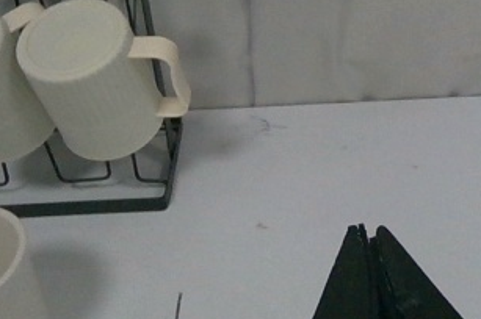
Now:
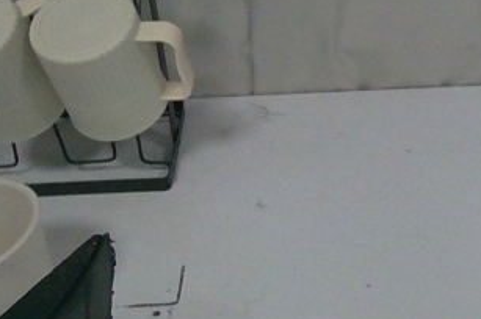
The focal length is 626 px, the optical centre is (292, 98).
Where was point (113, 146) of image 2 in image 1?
[107, 164]
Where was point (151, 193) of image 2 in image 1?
[147, 213]
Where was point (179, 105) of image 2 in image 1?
[176, 120]
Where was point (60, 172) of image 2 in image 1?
[52, 192]
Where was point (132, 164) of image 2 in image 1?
[127, 183]
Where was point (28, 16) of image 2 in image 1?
[16, 32]
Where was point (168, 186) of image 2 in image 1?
[165, 206]
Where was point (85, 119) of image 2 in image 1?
[77, 138]
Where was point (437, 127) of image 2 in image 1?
[445, 140]
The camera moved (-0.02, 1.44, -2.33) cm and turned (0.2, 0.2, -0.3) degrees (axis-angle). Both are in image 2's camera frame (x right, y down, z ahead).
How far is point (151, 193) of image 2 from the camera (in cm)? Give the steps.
In image 1: (147, 213)
Lens distortion: small
With the camera's turn undone = (147, 213) rotated by (-0.2, -0.2, 0.3) degrees = (144, 215)
Parallax in y = 215 - 193 = 22 px
Pixels from centre = 215 - 98 = 117 px
Depth = (focal length * move down - pixels from centre * move ahead) / parallax = (626 * 1.44 - 117 * (-2.33)) / 22 = (901.44 - (-272.61)) / 22 = 1174.05 / 22 = 53.4 cm
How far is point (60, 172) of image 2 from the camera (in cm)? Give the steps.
In image 1: (52, 192)
Lens distortion: small
With the camera's turn undone = (52, 192) rotated by (-0.2, -0.2, 0.3) degrees = (49, 193)
Parallax in y = 193 - 172 = 21 px
Pixels from centre = 193 - 98 = 95 px
Depth = (focal length * move down - pixels from centre * move ahead) / parallax = (626 * 1.44 - 95 * (-2.33)) / 21 = (901.44 - (-221.35)) / 21 = 1122.79 / 21 = 53.5 cm
